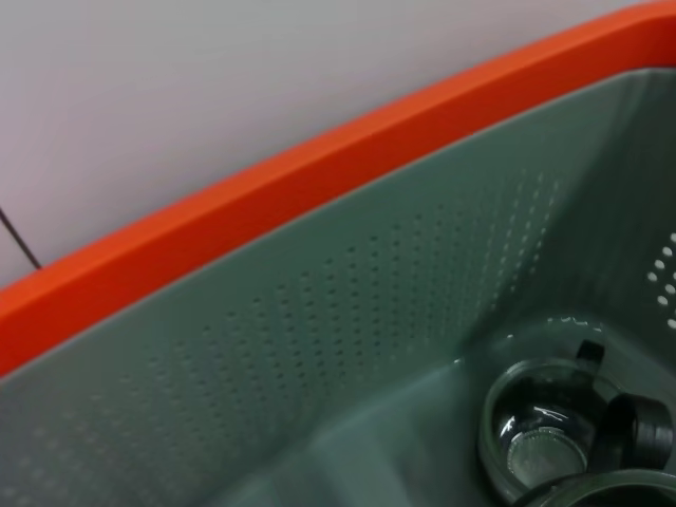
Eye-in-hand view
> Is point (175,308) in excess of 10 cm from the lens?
yep
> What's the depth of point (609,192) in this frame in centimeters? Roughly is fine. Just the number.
30
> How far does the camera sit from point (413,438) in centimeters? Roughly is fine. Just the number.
34
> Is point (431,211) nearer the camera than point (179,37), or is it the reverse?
point (179,37)
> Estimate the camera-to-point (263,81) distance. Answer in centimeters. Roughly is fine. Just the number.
22
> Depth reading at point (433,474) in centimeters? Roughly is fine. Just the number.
32
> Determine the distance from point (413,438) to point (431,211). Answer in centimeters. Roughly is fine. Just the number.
14
